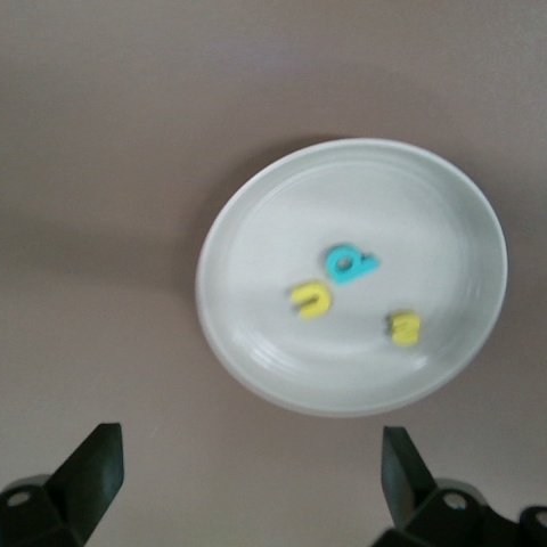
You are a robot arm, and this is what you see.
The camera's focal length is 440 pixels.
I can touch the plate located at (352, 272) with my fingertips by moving 57 mm right, 46 mm up and 138 mm forward.
